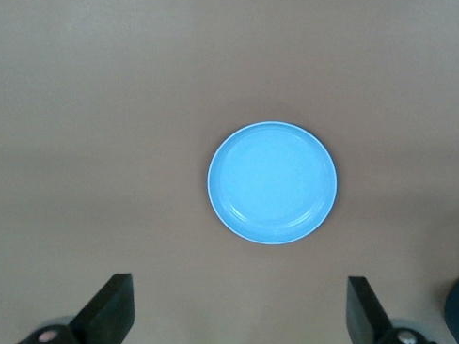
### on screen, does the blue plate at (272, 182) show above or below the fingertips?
above

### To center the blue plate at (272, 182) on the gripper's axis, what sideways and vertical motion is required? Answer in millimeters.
right: 22; down: 37

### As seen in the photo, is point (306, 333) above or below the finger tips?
below

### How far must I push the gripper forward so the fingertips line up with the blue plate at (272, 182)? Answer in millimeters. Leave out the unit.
417

